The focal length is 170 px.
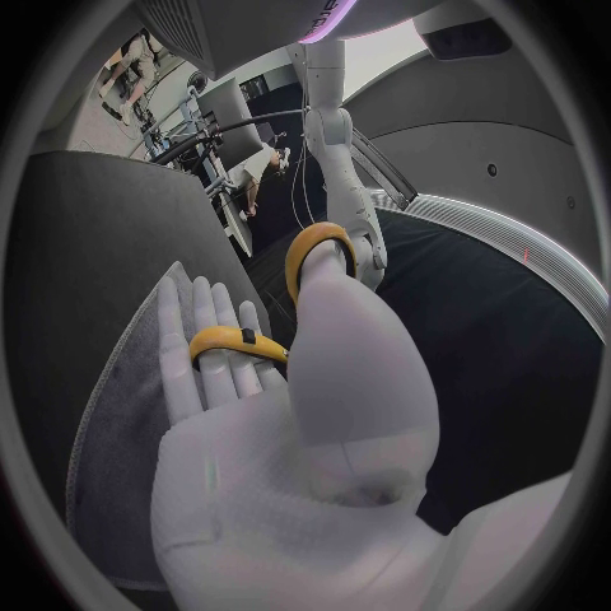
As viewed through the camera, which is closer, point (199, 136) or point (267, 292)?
point (199, 136)

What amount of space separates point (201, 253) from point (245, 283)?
10.92 inches

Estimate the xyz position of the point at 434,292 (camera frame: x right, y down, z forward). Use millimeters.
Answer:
(867, -61, 914)

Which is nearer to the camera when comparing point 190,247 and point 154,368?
point 154,368

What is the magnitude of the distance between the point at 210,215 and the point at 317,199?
2432 mm

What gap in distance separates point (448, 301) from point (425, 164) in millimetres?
925

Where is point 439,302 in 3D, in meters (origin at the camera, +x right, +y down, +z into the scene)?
(0.864, -0.008, 0.862)

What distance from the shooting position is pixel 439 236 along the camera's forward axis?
3.687ft

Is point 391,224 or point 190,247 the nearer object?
point 190,247

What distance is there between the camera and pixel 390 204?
161.1 cm

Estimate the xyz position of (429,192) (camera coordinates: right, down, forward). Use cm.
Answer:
(110.7, -76.7, 111.3)

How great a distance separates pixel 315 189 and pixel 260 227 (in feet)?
3.327

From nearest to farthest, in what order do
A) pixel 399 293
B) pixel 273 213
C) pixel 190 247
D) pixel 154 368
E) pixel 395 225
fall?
1. pixel 154 368
2. pixel 190 247
3. pixel 399 293
4. pixel 395 225
5. pixel 273 213

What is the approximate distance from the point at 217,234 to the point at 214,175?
83.0cm

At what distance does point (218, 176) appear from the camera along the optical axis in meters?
1.044

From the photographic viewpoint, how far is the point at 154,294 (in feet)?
0.534

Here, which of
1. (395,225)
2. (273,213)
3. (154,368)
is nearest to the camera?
(154,368)

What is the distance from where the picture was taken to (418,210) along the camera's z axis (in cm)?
133.3

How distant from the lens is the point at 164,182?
0.259 m

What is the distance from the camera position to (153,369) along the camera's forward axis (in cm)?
12.6

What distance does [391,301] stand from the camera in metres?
1.044

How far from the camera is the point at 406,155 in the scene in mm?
1130

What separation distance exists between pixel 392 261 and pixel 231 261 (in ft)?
3.947
